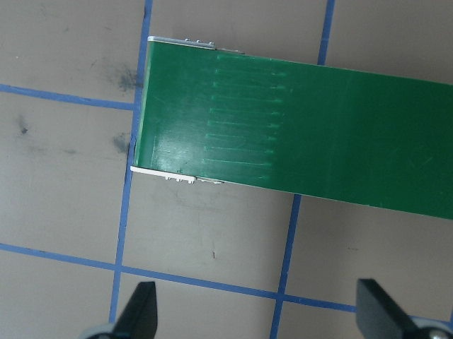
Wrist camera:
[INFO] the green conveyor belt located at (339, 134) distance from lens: 14.7 in
